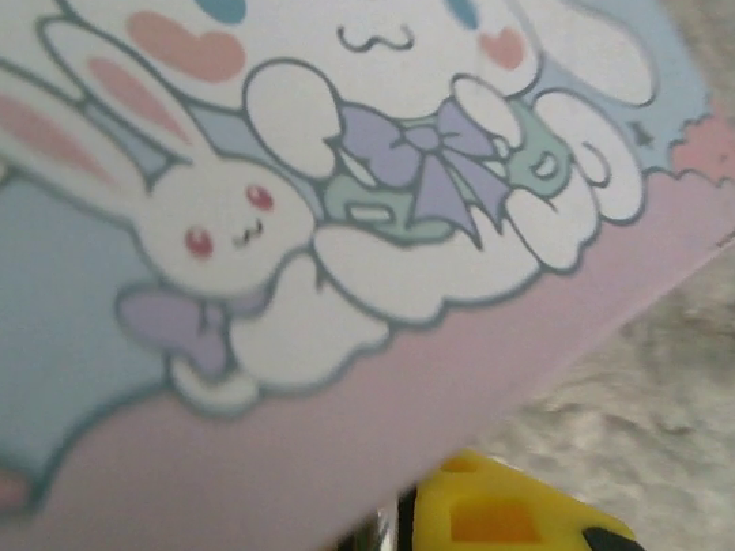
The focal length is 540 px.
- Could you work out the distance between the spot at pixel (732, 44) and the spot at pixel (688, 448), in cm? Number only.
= 34.1
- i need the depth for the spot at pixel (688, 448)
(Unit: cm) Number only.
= 26.7
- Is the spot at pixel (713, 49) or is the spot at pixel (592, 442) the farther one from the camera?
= spot at pixel (713, 49)
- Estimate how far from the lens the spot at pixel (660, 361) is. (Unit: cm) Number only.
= 26.5
